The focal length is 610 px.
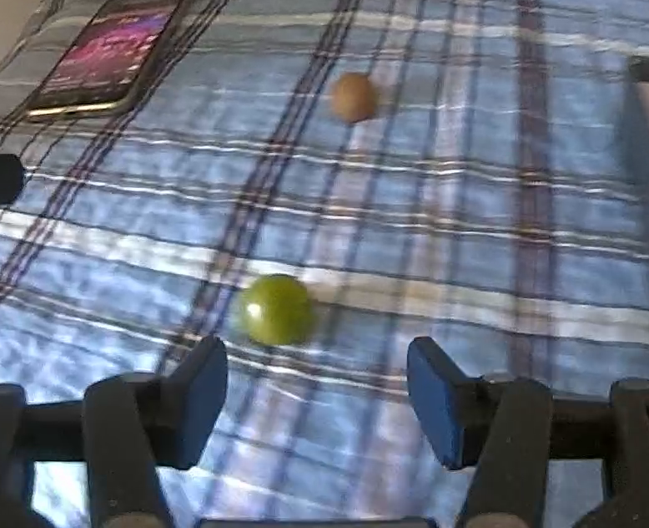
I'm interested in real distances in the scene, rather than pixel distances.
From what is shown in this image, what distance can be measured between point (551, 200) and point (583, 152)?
0.136 feet

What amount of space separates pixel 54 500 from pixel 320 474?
3.53 inches

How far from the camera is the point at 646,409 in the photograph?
3.14 inches

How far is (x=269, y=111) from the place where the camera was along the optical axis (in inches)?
12.99

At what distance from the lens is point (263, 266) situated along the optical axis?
0.256 m

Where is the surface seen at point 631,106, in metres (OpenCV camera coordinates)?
(0.144, -0.071, 0.259)

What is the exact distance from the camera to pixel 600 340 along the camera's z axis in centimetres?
21.2

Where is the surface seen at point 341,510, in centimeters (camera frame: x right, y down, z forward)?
(0.5, 7.5, 17.8)

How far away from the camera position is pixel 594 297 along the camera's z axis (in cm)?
22.6

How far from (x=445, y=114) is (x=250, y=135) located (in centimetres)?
10.2

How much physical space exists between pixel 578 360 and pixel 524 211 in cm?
7.8

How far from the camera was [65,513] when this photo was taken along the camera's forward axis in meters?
0.181

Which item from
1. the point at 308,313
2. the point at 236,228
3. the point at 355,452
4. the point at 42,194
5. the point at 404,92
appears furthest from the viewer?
the point at 404,92

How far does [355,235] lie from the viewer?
26.2cm

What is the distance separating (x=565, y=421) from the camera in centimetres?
8.4

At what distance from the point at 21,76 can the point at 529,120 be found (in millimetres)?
350

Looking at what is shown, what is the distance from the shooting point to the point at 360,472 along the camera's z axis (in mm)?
187

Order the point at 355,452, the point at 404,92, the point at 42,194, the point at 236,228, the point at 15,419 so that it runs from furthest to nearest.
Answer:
the point at 404,92, the point at 42,194, the point at 236,228, the point at 355,452, the point at 15,419

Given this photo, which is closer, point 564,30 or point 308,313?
point 308,313

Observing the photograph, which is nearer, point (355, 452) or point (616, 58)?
point (355, 452)

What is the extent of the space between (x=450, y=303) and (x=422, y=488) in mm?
77

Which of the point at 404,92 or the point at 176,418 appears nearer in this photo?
the point at 176,418

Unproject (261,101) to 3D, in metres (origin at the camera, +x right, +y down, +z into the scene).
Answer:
(-0.035, -0.090, 0.338)
